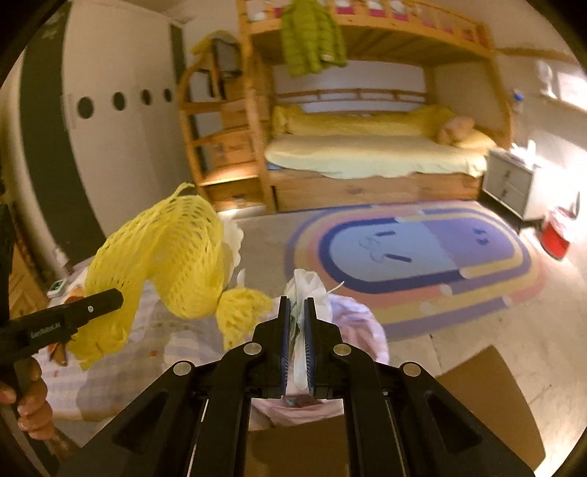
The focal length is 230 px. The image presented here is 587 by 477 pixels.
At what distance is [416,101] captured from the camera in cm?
201.0

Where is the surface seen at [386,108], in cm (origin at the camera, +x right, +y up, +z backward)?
(105.8, 165.3, -211.7)

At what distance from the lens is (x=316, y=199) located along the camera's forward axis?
4.424ft

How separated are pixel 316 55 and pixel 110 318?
1.368 metres

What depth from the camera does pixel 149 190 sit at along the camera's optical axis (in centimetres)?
157.6

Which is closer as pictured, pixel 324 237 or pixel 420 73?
pixel 324 237

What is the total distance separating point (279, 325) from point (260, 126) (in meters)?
1.285

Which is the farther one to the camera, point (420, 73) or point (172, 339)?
point (420, 73)

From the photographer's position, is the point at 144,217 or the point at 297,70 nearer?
the point at 144,217

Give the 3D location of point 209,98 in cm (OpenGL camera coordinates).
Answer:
(-103.8, 180.2, -211.7)

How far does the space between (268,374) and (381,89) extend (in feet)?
9.435

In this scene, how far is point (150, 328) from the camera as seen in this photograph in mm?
245

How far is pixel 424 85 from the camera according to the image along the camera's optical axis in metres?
1.875

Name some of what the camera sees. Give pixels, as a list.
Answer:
- tissue [306, 286]

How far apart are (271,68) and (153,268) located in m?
2.547

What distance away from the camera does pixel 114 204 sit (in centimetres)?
117.7

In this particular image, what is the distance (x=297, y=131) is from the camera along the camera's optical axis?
1.862 meters

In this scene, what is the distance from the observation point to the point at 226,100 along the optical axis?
5.446 ft
